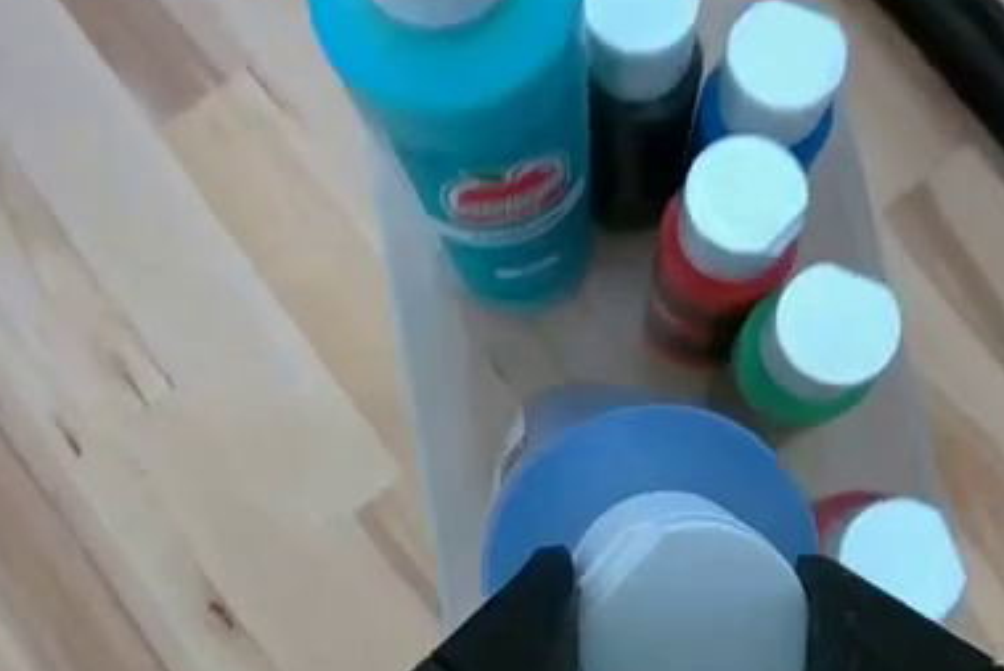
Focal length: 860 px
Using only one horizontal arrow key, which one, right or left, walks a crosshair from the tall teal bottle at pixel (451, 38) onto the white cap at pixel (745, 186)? Right
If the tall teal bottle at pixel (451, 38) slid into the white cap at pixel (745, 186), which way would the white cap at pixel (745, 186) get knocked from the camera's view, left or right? Right
